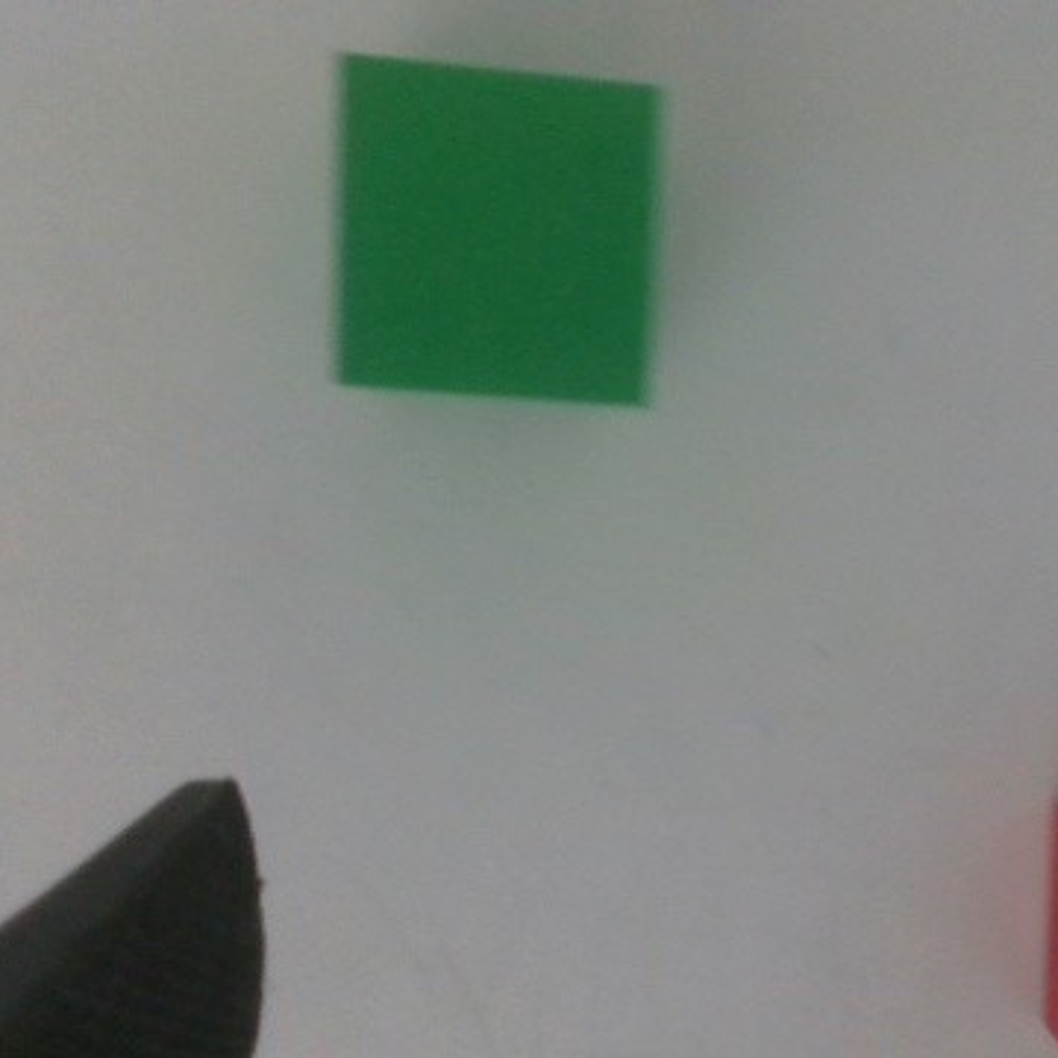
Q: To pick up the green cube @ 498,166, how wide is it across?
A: 1.9 inches
